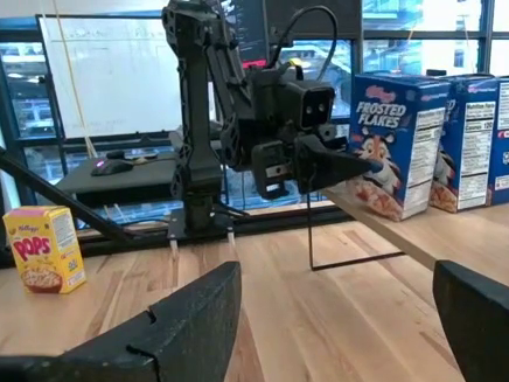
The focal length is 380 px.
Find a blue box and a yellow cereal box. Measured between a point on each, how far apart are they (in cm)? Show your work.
Blue box: at (479, 162), depth: about 35.0 cm
Yellow cereal box: at (40, 228), depth: about 52.2 cm
Offset across the image: about 53.6 cm
Depth offset = 52.2 - 35.0 = 17.2 cm
Distance = sqrt(offset across the image^2 + depth offset^2) = sqrt(53.6^2 + 17.2^2) = 56.3 cm
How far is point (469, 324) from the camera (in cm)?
8.6
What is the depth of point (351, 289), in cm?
53.0
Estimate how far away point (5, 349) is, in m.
0.427
